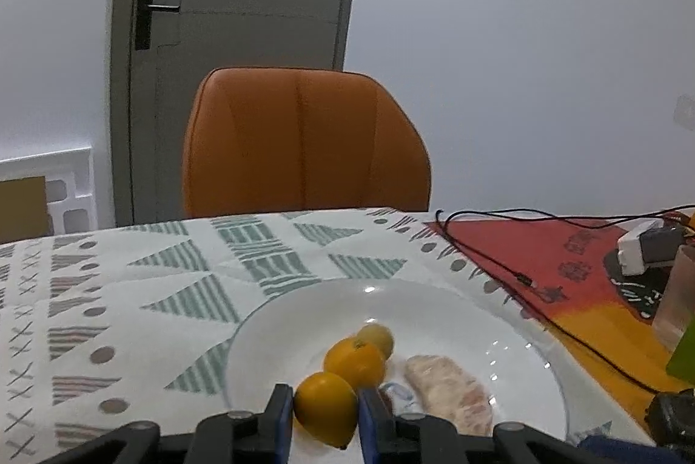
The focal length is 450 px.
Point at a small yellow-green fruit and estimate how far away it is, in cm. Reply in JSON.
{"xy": [375, 338], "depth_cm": 29.5}
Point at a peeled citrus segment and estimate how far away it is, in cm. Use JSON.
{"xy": [445, 393], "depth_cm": 27.0}
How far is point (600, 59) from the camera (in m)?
0.703
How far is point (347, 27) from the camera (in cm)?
156.2
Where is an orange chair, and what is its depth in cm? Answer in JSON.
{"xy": [304, 144], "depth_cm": 78.8}
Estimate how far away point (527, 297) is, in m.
0.438
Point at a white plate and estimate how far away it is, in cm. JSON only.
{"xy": [453, 320], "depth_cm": 32.6}
